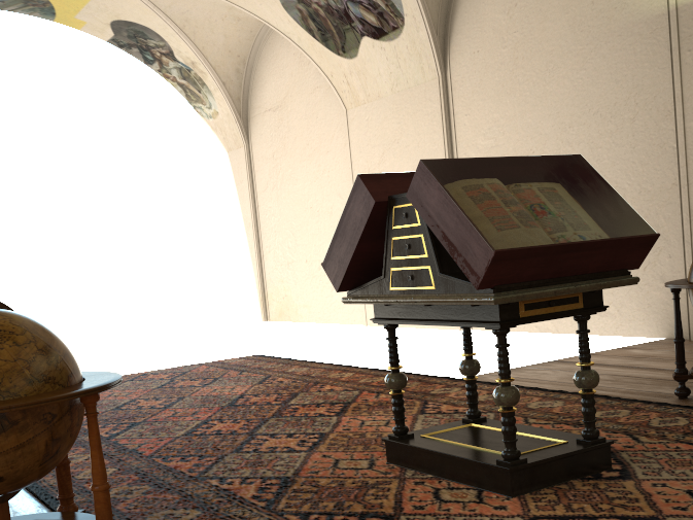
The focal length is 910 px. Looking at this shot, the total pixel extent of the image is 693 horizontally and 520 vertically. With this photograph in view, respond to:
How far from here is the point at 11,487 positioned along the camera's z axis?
429 cm

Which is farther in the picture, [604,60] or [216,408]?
[604,60]

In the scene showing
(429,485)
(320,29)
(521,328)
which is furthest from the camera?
(320,29)

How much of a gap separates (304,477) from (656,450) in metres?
2.32

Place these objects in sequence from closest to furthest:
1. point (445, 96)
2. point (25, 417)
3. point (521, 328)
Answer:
point (25, 417), point (521, 328), point (445, 96)

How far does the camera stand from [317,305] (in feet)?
64.7

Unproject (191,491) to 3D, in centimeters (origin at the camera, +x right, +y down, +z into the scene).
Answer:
(-102, 151, 593)

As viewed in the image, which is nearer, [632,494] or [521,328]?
[632,494]

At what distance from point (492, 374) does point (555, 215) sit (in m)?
5.06

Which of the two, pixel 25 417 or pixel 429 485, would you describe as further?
pixel 429 485

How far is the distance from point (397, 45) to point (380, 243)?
10.3m

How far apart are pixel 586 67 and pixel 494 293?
8436mm

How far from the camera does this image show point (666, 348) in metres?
10.6

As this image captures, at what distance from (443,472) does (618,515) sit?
133 centimetres

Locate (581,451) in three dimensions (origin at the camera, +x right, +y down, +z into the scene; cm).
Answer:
(139, 113, 529)

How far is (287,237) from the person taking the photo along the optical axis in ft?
67.8

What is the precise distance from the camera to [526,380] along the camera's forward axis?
9282 millimetres

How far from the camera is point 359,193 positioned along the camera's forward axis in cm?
578

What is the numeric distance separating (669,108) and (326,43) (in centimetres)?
757

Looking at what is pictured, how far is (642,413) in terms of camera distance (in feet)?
22.8

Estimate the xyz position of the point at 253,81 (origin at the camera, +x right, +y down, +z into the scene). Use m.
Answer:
(-2.12, -4.07, 21.44)

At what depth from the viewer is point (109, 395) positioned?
1108 centimetres

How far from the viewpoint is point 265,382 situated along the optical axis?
10.9m
